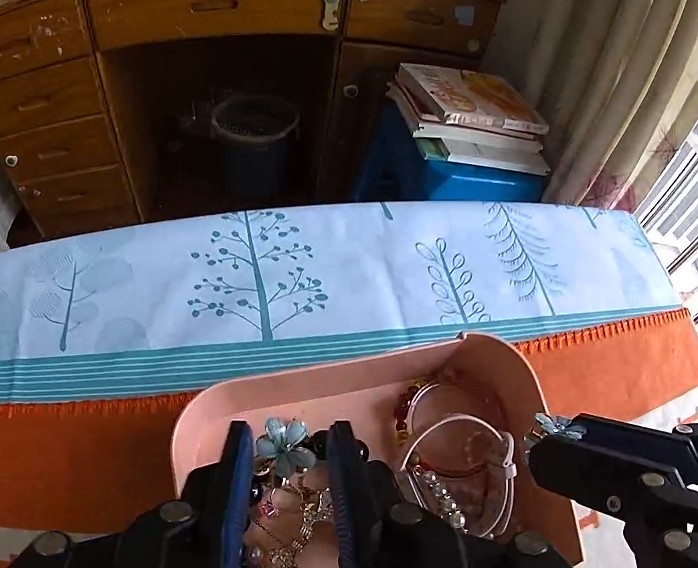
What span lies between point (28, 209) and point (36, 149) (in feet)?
0.744

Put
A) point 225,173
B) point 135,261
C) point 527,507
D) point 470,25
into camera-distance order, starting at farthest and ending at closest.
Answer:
point 225,173, point 470,25, point 135,261, point 527,507

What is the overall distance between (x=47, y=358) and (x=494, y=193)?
0.716 m

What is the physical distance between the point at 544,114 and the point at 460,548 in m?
0.867

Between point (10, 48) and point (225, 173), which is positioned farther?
point (225, 173)

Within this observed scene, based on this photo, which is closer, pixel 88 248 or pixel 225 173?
pixel 88 248

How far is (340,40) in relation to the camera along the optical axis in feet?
2.479

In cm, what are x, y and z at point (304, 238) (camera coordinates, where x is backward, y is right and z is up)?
(-27.9, -3.0, 3.1)

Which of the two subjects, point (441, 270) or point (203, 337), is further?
point (441, 270)

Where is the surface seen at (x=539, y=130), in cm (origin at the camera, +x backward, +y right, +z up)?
(-66.8, 35.9, 28.7)

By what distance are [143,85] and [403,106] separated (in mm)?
706

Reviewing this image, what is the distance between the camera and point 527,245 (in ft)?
1.046

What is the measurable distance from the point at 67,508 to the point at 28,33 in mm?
860

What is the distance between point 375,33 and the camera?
742 millimetres

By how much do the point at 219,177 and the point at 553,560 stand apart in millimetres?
1257

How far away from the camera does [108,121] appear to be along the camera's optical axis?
0.767m

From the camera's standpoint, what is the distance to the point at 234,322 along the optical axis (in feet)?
0.767

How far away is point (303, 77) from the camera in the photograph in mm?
1086

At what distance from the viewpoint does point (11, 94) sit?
60.1 centimetres

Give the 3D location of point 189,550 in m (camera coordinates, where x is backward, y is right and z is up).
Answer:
(-0.063, -0.030, -0.051)

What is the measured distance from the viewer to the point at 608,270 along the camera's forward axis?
328 mm

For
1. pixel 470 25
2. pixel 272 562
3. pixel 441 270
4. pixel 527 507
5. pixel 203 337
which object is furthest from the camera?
pixel 470 25

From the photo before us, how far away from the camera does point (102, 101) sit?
72.1cm
